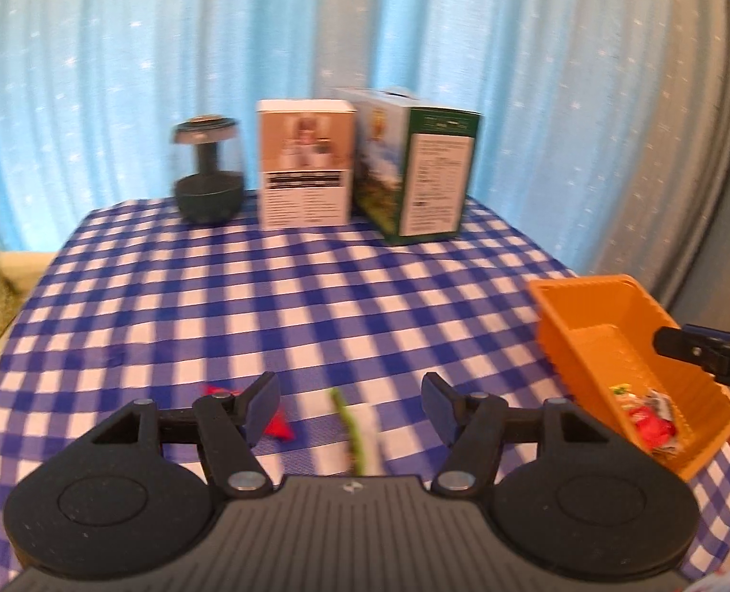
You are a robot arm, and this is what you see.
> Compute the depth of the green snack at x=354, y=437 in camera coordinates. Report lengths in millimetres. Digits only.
266
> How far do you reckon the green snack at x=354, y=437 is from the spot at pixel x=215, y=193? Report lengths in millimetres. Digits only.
412
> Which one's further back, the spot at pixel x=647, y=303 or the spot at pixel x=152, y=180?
spot at pixel x=152, y=180
